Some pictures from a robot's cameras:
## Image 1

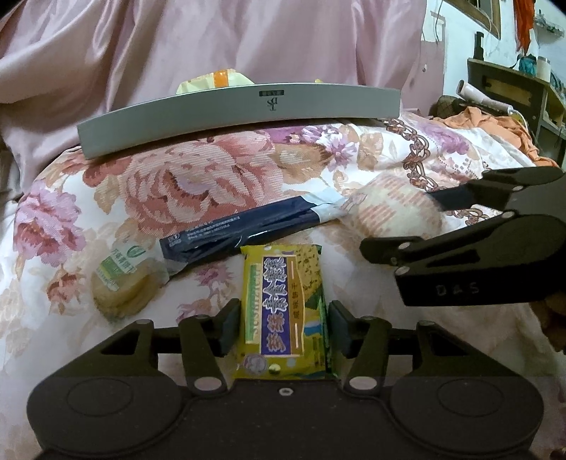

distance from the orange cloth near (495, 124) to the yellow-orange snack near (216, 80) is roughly 75.5 centimeters
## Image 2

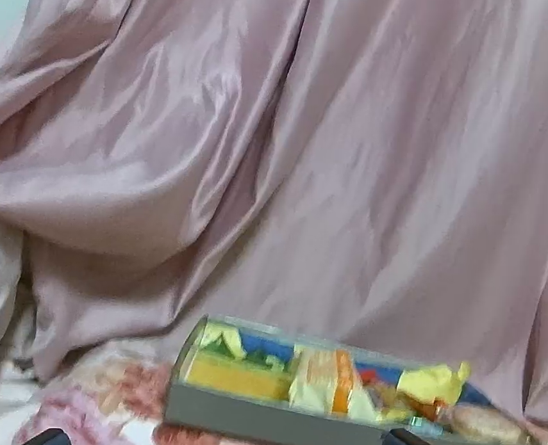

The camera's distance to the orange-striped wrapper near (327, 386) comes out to 36.7 centimeters.
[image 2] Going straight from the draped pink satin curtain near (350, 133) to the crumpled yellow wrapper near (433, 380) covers 35.6 centimeters.
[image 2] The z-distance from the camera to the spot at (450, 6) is 63.7 centimeters.
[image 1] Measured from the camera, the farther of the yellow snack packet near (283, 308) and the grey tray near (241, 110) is the grey tray.
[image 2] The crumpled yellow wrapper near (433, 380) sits 57.8 centimeters from the camera.
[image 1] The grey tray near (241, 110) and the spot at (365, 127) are 14.3 centimeters apart.
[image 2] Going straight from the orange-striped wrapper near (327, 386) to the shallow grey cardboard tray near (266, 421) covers 6.0 centimeters.
